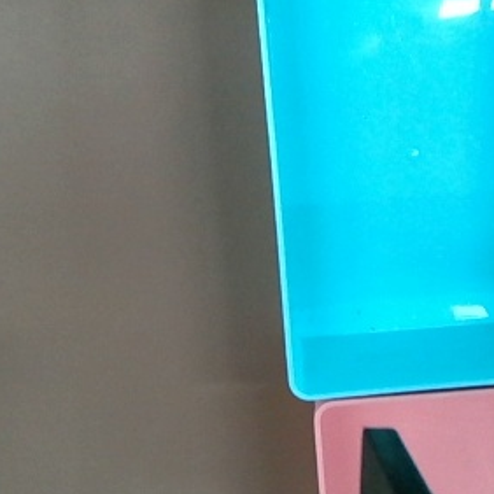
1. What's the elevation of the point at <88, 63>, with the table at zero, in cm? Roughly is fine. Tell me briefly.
Its height is 0 cm.
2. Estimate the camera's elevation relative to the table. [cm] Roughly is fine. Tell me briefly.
It's 56 cm up.
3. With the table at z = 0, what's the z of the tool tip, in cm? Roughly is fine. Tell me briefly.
The tips are 40 cm up.
